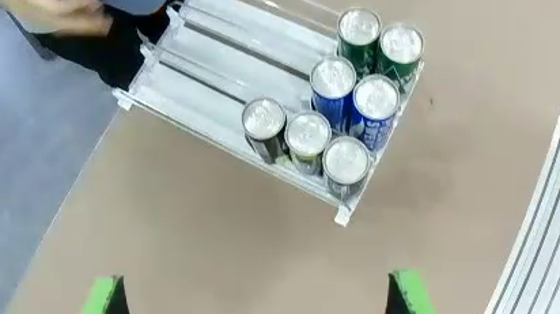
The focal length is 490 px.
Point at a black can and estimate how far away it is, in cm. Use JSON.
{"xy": [264, 118], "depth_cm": 55.7}
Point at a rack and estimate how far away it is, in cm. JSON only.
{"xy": [227, 52], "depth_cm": 72.4}
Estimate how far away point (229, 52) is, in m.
0.723
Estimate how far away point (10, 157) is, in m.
1.751
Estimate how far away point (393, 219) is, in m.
0.620
